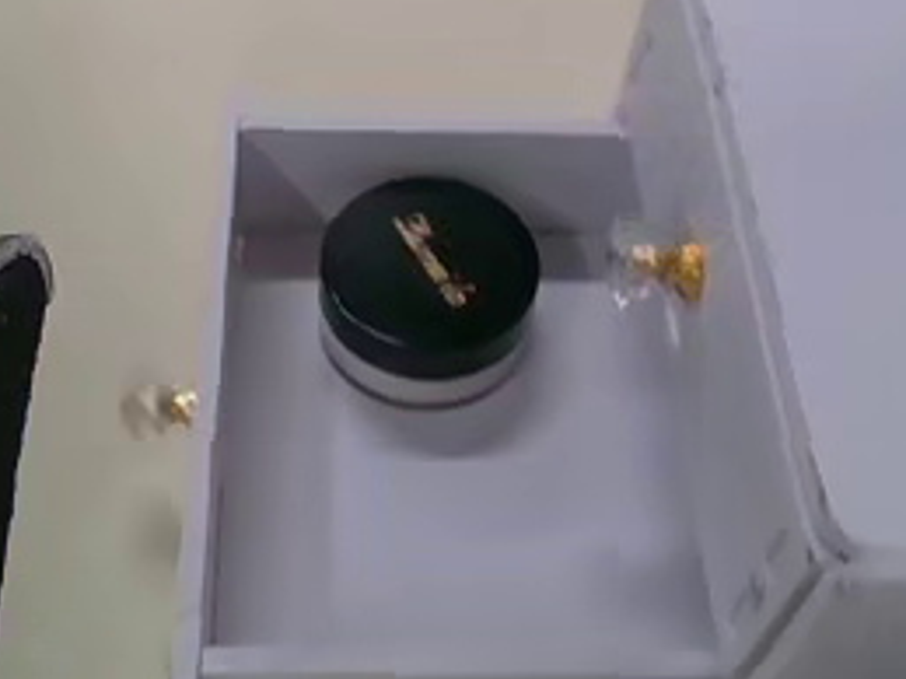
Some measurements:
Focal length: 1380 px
How wide is the black-lidded compact @ (432, 267) where the fingers would close on it?
Answer: I'd estimate 0.049m.
what is distance of the black-lidded compact @ (432, 267) to the camera
Answer: Close to 0.320m.
